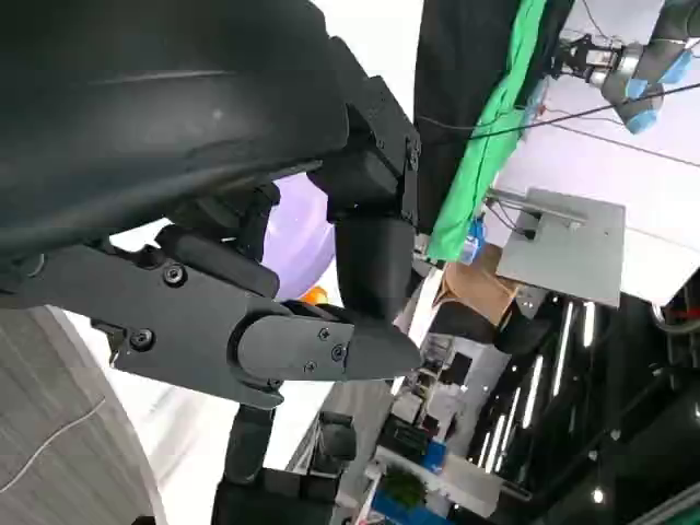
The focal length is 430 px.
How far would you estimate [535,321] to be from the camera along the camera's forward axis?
6.793ft

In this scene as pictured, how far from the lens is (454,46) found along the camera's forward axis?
0.74 metres

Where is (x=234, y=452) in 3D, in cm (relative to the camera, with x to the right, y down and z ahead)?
(-7.5, 11.8, 26.7)

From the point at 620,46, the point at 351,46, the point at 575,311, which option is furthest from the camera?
the point at 575,311

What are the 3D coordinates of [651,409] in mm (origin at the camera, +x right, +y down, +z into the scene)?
(2770, 1369, 3991)

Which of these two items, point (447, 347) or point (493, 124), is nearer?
point (493, 124)

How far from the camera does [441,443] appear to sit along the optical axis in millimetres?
5836

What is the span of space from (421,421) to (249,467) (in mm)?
6055

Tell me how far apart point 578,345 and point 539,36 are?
17.847ft

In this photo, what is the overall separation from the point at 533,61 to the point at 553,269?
2.026 feet

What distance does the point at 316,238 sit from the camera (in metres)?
0.45

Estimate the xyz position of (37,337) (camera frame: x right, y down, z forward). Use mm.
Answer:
(-854, 198, 1144)

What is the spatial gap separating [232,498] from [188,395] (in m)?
0.10

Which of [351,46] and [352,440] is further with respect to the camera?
[351,46]

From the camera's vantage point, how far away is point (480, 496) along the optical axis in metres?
5.63

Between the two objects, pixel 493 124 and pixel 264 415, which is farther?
pixel 493 124

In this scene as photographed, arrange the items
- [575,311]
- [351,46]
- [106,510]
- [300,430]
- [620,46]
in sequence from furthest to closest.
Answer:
[575,311] > [106,510] > [620,46] > [300,430] > [351,46]

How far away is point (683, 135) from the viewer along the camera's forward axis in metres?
1.75

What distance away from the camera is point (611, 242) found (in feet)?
4.51

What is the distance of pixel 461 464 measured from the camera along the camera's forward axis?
19.026 ft

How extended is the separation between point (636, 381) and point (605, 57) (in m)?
4.37

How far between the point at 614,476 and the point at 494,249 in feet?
11.84

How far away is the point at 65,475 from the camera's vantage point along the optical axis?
1391mm
